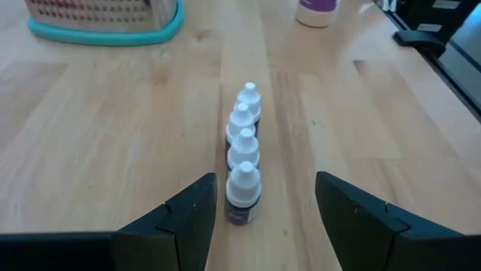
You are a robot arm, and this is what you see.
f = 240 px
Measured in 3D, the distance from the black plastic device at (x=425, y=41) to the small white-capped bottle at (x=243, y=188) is 32.2 cm.
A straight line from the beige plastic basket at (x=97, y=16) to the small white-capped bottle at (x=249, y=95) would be 19.3 cm long.
